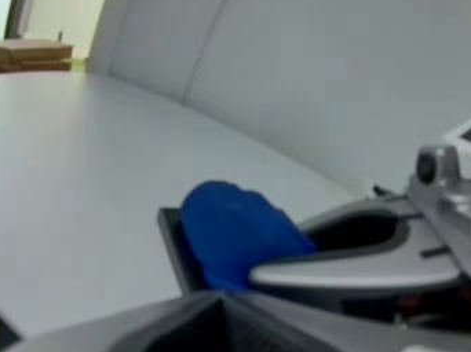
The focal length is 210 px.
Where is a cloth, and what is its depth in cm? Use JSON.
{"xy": [236, 231], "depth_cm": 11.1}
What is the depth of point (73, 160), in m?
0.186
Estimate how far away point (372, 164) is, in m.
0.600
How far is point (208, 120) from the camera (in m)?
0.570
